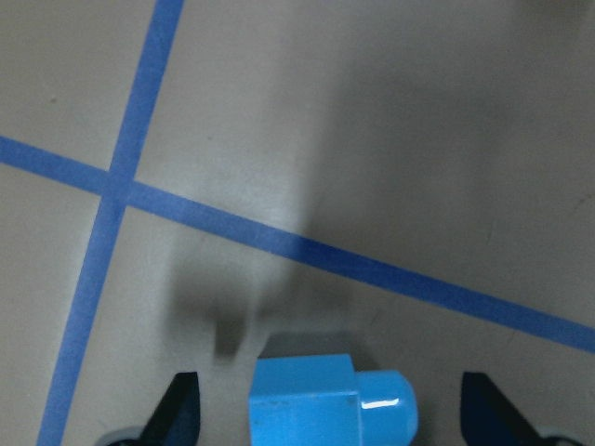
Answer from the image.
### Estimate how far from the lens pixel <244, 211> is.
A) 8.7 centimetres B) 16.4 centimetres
B

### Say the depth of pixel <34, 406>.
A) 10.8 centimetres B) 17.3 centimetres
B

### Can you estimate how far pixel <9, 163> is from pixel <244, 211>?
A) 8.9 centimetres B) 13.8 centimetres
A

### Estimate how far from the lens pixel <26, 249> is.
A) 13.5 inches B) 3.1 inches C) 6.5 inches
C

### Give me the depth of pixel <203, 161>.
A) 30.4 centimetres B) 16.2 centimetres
B

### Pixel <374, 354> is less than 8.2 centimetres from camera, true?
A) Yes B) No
B

